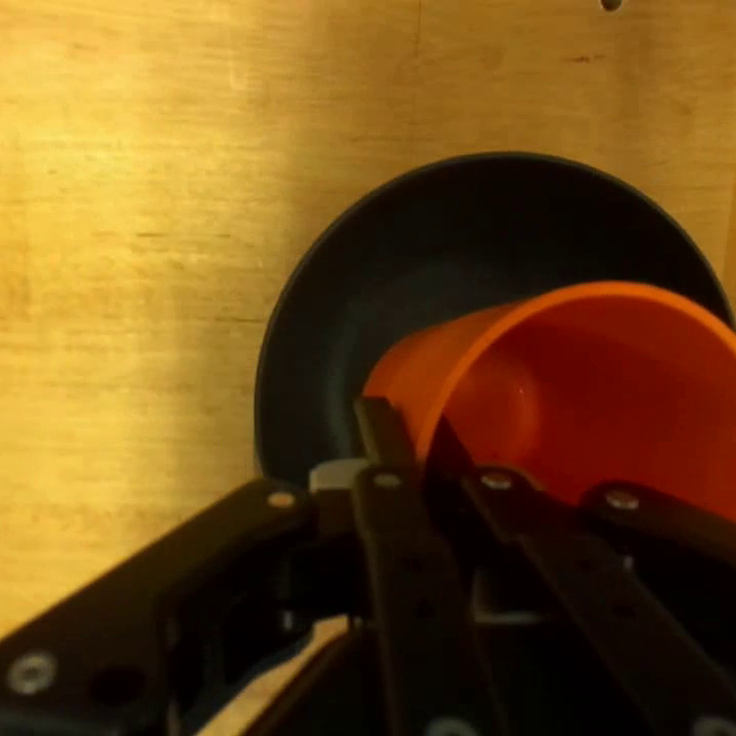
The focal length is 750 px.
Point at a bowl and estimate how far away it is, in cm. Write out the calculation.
Position in the image: (477, 221)
Edge pixels: (257, 365), (664, 211)
Size in the image = √((664 - 257)² + (365 - 211)²) = 435 px
Real size ≈ 14.7 cm
Distance = focal length · real size / size in the image = 750 · 14.7 / 435 = 25.3 cm
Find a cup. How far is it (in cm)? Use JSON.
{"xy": [616, 398], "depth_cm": 21.0}
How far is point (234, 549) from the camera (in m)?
0.107
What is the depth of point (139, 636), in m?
0.090
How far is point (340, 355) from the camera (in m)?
0.287
